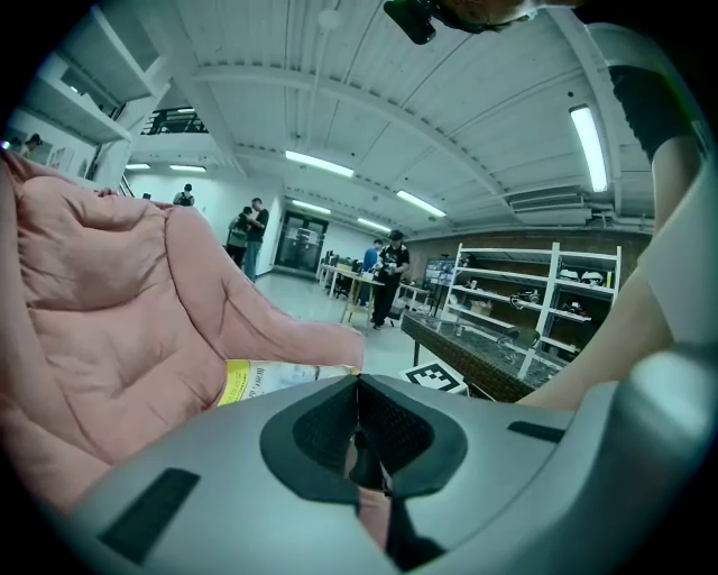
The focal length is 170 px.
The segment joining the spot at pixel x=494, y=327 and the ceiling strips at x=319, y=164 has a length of 14.7 ft.
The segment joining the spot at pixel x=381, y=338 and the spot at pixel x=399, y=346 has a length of 0.9 ft.
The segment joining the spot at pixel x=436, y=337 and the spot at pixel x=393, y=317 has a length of 10.5 ft.
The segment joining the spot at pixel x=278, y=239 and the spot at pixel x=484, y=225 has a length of 19.2 ft.
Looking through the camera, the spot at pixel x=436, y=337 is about 1.6 ft away.
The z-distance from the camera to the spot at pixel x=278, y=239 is 16.5 ft.
